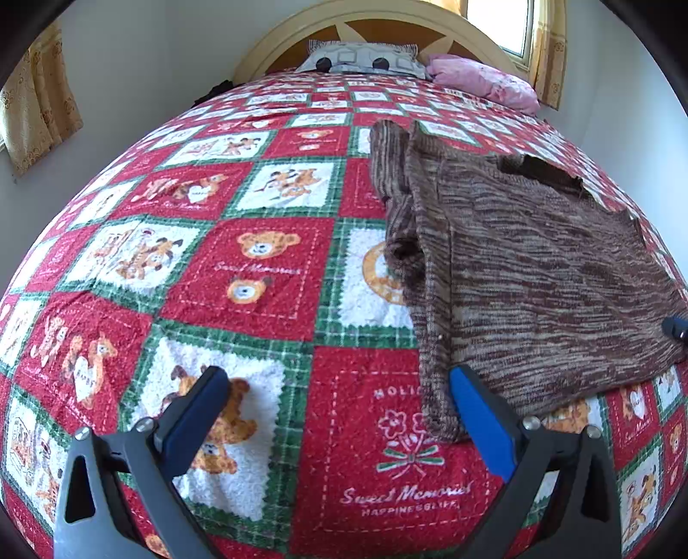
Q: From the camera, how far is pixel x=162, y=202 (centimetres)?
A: 20.4
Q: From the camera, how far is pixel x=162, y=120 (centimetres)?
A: 113.1
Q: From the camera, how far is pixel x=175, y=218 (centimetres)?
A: 18.9
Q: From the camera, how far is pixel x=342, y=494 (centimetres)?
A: 8.0
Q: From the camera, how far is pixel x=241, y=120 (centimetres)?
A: 35.5
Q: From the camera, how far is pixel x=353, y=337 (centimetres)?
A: 12.4
